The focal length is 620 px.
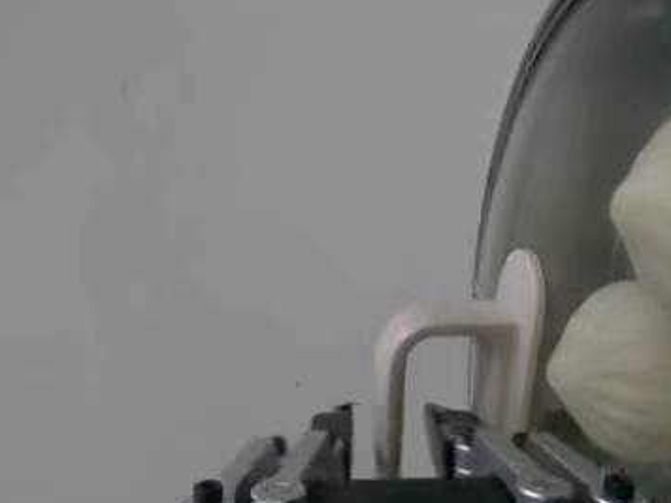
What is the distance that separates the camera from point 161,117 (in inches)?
19.07

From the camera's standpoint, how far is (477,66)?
1.596 feet

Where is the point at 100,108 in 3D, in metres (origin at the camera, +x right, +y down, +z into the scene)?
(-0.179, -0.109, 0.485)

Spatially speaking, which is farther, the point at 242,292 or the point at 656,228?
the point at 242,292

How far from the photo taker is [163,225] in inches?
19.20

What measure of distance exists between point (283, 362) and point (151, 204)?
0.16 m

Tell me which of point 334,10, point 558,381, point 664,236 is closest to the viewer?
point 664,236

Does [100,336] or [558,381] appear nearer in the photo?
[558,381]

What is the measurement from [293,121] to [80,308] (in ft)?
0.72

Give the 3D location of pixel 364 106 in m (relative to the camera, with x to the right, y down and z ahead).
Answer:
(0.023, -0.112, 0.486)

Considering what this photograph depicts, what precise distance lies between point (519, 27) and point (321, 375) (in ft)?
1.04

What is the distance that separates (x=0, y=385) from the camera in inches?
19.45

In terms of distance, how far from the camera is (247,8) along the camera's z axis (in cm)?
48.1

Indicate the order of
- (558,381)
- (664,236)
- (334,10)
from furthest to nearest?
(334,10)
(558,381)
(664,236)

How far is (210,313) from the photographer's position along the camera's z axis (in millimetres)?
491

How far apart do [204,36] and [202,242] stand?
0.513ft

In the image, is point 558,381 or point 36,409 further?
point 36,409

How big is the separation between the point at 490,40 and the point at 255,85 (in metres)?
0.19

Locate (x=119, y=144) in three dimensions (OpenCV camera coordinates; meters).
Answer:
(-0.165, -0.082, 0.485)

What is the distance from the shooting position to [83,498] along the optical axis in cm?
49.7

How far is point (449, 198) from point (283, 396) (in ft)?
0.68

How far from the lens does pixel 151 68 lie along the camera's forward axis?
0.48 metres

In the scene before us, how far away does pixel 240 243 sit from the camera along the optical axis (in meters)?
0.49
